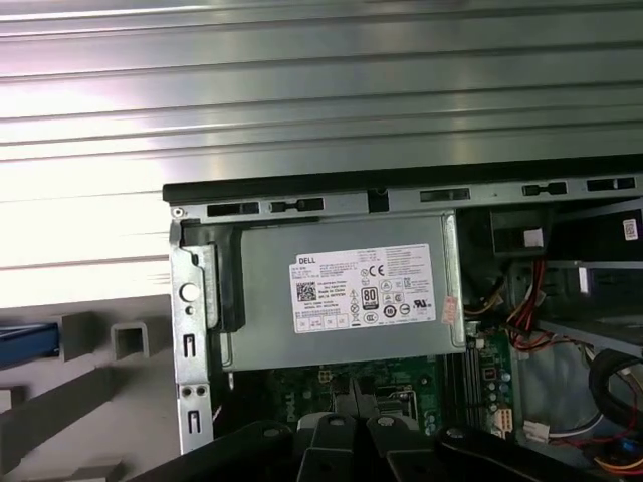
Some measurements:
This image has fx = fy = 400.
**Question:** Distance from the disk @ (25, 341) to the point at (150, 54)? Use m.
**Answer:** 0.274

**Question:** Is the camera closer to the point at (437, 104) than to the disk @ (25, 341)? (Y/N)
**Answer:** N

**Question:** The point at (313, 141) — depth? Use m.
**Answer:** 0.377

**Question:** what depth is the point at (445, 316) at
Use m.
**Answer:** 0.217

